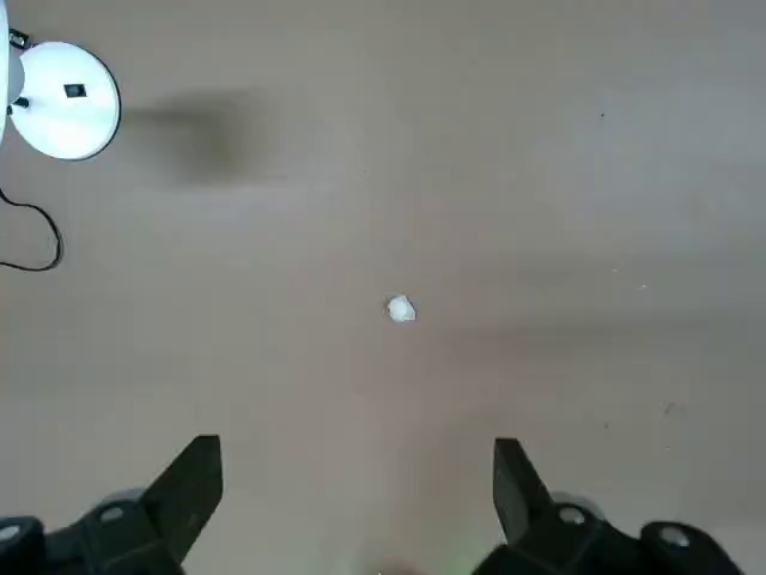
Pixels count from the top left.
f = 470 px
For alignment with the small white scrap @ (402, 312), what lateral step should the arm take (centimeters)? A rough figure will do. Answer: Right 2 centimeters.
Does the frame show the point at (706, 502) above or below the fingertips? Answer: Below.
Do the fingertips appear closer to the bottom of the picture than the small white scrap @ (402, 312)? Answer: Yes.
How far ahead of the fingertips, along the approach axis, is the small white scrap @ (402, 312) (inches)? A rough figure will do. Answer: 18 inches.
